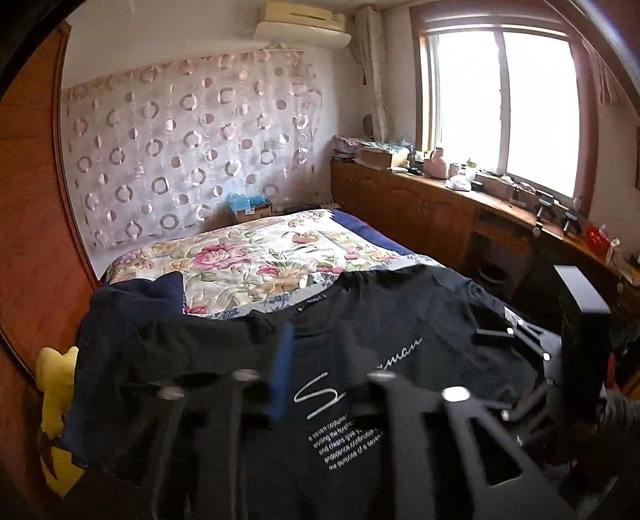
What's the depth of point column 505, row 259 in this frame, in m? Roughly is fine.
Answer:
1.4 m
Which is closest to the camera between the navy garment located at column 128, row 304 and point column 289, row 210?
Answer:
The navy garment located at column 128, row 304
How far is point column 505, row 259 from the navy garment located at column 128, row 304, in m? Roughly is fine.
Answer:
1.9 m
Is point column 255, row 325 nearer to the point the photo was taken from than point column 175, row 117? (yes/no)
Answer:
Yes
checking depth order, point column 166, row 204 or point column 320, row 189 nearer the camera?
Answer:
Point column 166, row 204
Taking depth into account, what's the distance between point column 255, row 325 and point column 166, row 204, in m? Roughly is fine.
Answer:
1.8 m
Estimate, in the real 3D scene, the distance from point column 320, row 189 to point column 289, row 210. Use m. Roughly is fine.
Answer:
0.4 m
